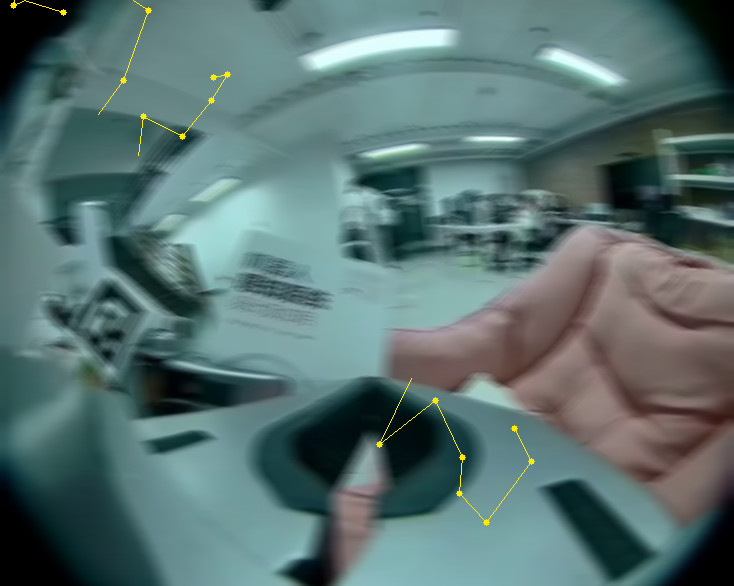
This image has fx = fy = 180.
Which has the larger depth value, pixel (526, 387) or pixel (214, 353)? pixel (526, 387)
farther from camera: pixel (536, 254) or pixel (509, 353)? pixel (536, 254)
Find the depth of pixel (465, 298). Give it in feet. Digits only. 6.2
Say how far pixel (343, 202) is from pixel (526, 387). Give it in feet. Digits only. 11.0
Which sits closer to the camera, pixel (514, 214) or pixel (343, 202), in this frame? pixel (514, 214)
